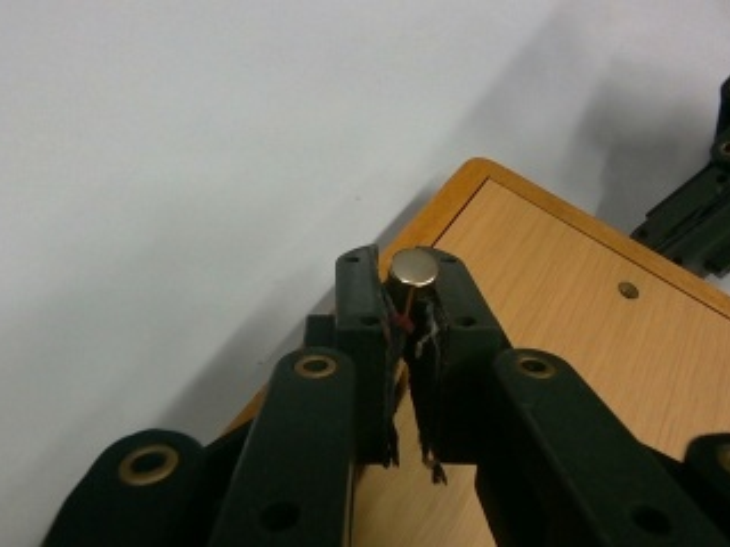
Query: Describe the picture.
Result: Dark gripper jaws hold a small shiny round metal object above a wooden panel with a rounded corner on a pale surface.
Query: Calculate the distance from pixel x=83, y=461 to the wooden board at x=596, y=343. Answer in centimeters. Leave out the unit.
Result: 12.2
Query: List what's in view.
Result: Black gripper jaws, round metal object, wooden panel, pale surface, another dark mechanical part
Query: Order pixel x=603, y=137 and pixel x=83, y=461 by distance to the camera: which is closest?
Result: pixel x=83, y=461
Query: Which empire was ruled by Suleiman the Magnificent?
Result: The Ottoman Empire
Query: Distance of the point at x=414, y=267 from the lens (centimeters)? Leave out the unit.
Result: 9.0
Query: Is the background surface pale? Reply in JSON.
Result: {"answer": "yes"}
